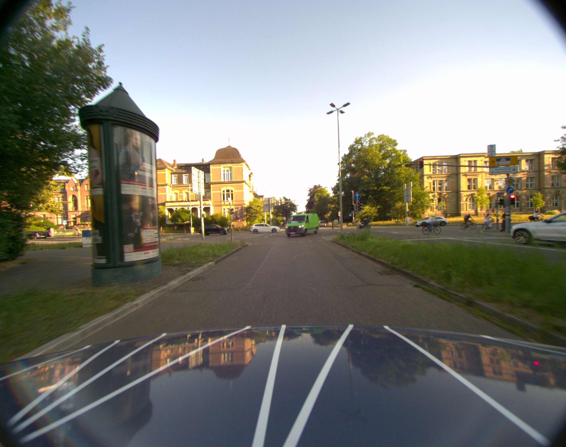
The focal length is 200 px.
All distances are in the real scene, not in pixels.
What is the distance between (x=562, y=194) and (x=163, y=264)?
8286cm

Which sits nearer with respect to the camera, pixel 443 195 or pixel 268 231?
pixel 268 231

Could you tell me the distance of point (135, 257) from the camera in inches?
202

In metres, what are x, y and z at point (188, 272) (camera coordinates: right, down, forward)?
(-3.19, 1.59, 6.67)

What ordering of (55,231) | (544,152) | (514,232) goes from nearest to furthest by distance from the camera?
(514,232), (55,231), (544,152)

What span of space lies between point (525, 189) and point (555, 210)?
8081 millimetres

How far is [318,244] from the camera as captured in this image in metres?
14.0

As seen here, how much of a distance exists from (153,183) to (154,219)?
3.58ft

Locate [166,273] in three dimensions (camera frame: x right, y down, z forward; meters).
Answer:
(-3.94, 1.61, 6.65)

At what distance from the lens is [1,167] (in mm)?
6642

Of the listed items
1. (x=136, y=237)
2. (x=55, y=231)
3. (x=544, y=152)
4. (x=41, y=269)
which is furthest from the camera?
(x=544, y=152)

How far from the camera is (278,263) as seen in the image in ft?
26.8

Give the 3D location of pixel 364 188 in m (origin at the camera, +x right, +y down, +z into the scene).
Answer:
(21.62, -9.96, 53.45)

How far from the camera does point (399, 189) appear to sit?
4391cm

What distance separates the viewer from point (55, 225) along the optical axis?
43.6 metres

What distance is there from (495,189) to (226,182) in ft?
213

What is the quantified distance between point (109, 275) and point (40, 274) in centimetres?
485

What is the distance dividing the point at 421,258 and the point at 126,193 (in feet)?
27.9

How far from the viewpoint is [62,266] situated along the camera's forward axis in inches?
322

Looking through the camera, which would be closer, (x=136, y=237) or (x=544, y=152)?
(x=136, y=237)

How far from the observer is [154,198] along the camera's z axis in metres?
5.99

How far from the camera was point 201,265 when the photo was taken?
7.51 m

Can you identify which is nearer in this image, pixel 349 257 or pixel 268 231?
pixel 349 257
